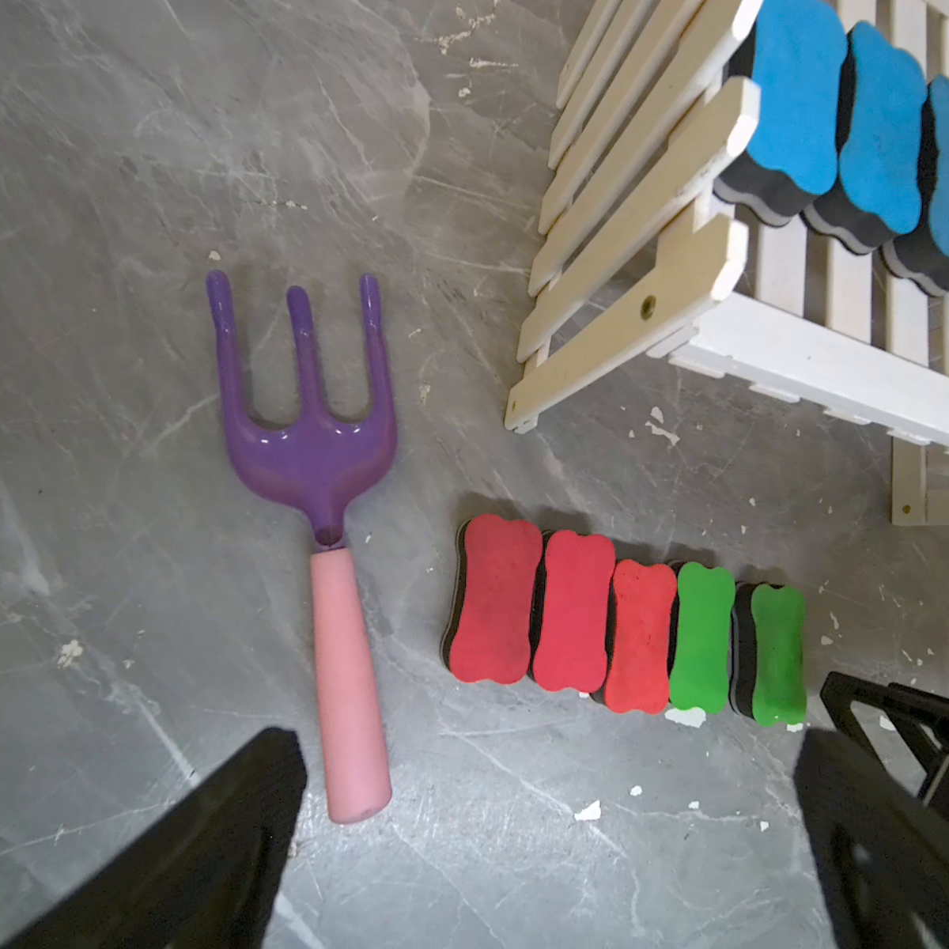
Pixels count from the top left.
<question>Tell me the along-axis distance from the gripper's tips to the top-tier red eraser located at (487,644).</question>
<answer>Counting only the direction the gripper points, the top-tier red eraser located at (487,644) is ahead of the jaw tips by 118 millimeters.</answer>
<question>what sideways move puts the gripper in line with the top-tier red eraser located at (487,644)?</question>
<answer>Compared with the fingertips, the top-tier red eraser located at (487,644) sits off to the side by 24 millimeters left.</answer>
<question>What is the distance that the fingertips are from the purple garden fork located at (308,466)?</question>
<answer>The straight-line distance between the gripper tips and the purple garden fork located at (308,466) is 180 millimeters.</answer>
